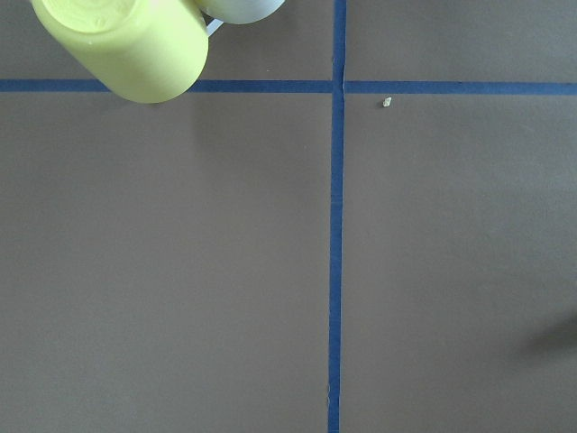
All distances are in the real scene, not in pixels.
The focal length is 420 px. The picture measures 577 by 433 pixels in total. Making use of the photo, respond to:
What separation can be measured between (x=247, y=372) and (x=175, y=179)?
6.78 inches

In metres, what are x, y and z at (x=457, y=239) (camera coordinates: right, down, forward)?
(0.139, 0.017, 0.347)

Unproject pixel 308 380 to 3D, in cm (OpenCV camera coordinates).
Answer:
(1.7, 13.7, 35.7)

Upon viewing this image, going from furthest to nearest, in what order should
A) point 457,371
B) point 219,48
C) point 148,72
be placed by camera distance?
1. point 457,371
2. point 219,48
3. point 148,72

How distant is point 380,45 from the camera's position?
0.333m

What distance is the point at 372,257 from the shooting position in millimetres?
348

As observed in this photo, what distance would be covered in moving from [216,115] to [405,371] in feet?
0.869

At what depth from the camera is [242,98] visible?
1.104ft

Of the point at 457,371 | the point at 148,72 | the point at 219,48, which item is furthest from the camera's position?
the point at 457,371

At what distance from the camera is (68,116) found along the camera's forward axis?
0.337 m

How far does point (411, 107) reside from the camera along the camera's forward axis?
0.338 meters

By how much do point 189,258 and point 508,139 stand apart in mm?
278

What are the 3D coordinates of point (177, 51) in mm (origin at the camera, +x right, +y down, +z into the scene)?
(-58, -87, 218)

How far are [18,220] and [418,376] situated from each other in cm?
35.9

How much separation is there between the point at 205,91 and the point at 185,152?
0.051 m

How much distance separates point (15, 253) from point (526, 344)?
1.427 feet

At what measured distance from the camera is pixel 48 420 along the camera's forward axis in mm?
360

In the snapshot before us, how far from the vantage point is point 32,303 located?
35.1 centimetres

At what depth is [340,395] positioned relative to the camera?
1.177ft

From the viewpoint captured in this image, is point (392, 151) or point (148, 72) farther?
point (392, 151)

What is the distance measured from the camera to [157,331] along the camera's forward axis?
1.158 feet

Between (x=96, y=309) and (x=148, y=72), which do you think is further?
(x=96, y=309)

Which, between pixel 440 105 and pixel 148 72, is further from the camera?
pixel 440 105
